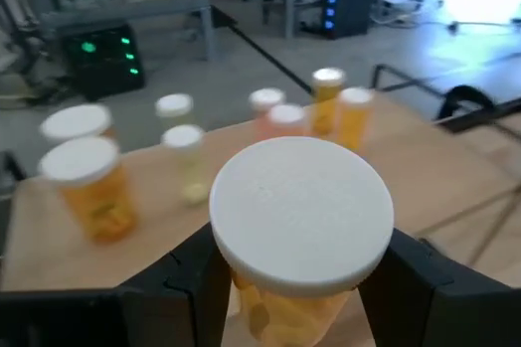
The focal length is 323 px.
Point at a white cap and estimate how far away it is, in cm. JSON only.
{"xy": [300, 227], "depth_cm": 7.3}
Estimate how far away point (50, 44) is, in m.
2.823
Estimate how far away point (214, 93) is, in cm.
242.1
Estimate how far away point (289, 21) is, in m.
3.247
